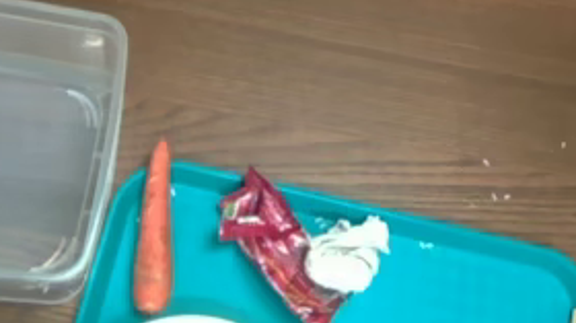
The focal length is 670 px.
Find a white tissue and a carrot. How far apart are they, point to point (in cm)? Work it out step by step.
White tissue: at (344, 252), depth ≈ 51.7 cm
Carrot: at (153, 274), depth ≈ 48.0 cm
Offset in the image plane ≈ 13.9 cm
Depth offset = 51.7 − 48.0 = 3.7 cm
Straight-line distance = √(offset in the image plane² + depth offset²) = √(13.9² + 3.7²) = 14.4 cm
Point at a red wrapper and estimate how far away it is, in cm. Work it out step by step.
Location: (258, 223)
Edges: (231, 196), (339, 306)
Span in the image = √((339 − 231)² + (306 − 196)²) = 154 px
Actual span ≈ 11.8 cm
Depth = focal length × actual span ÷ span in the image = 670 × 11.8 ÷ 154 = 51.3 cm
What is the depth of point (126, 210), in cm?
51.5
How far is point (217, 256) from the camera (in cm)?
52.3
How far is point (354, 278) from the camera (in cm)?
50.7
